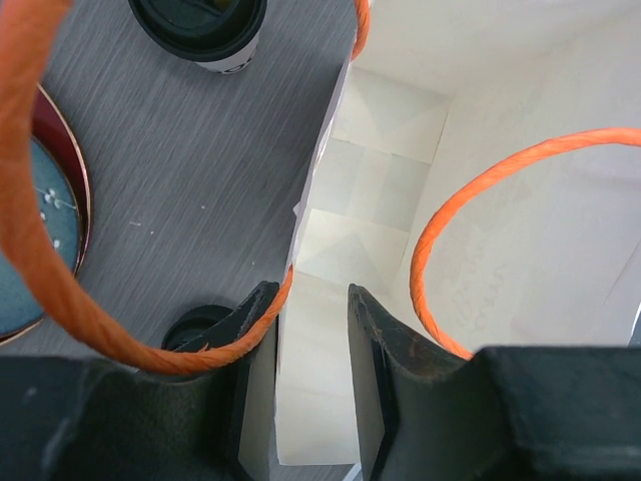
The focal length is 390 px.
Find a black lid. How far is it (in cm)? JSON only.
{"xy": [196, 30], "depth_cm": 24.1}
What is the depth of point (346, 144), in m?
0.38
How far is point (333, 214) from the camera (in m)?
0.39
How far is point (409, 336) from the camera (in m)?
0.09
